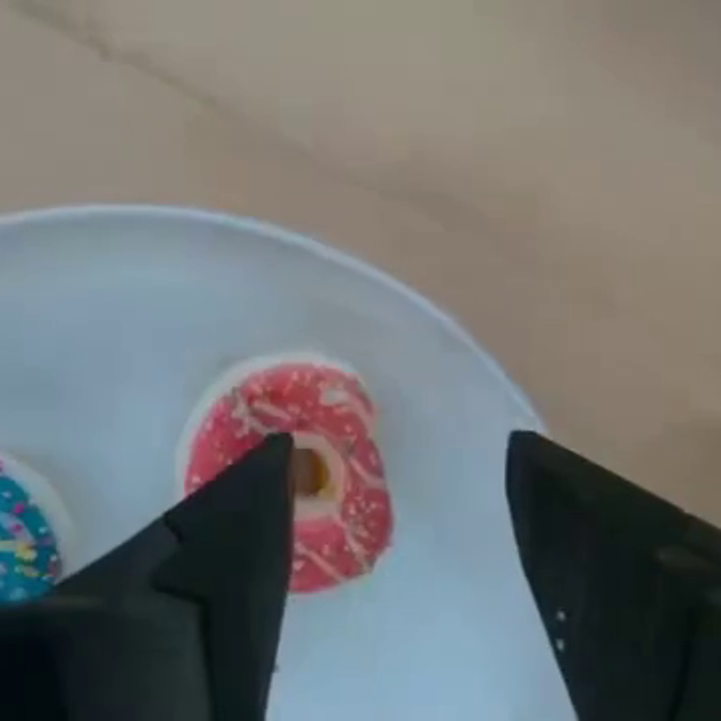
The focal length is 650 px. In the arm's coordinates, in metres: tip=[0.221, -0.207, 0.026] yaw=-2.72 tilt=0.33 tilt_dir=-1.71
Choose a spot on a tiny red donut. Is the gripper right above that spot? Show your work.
Tiny red donut: at (293, 393)
Going straight down, the gripper lands at: (377, 442)
Gap right in the picture ≈ -0.017 m
Gap up in the picture ≈ 0.011 m
Picture right, in the arm's axes = (cos(yaw), sin(yaw)) = (cos(-2.72), sin(-2.72)) = (-0.912, -0.409)
Picture up, in the arm's axes = (-sin(yaw), cos(yaw)) = (0.409, -0.912)
Move = gap right × picture right + gap up × picture up = -0.017 × (-0.912, -0.409) + 0.011 × (0.409, -0.912) = (0.020, -0.003) m
Target = tip + move = (0.221, -0.207) + (0.020, -0.003) = (0.241, -0.210) m
Length of the move = √(0.020² + (-0.003)²) = 0.02022 m
Lined up (within 0.02 m)? 0.02022 ≥ 0.02, so no
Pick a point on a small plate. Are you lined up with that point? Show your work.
Small plate: at (31, 333)
Going straight down, the gripper lands at: (377, 442)
Gap right in the picture ≈ -0.065 m
Gap up in the picture ≈ 0.022 m
Picture right, in the arm's axes = (cos(yaw), sin(yaw)) = (cos(-2.72), sin(-2.72)) = (-0.912, -0.409)
Picture up, in the arm's axes = (-sin(yaw), cos(yaw)) = (0.409, -0.912)
Move = gap right × picture right + gap up × picture up = -0.065 × (-0.912, -0.409) + 0.022 × (0.409, -0.912) = (0.068, 0.007) m
Target = tip + move = (0.221, -0.207) + (0.068, 0.007) = (0.289, -0.200) m
Length of the move = √(0.068² + 0.007²) = 0.068 m
Lined up (within 0.02 m)? 0.068 ≥ 0.02, so no
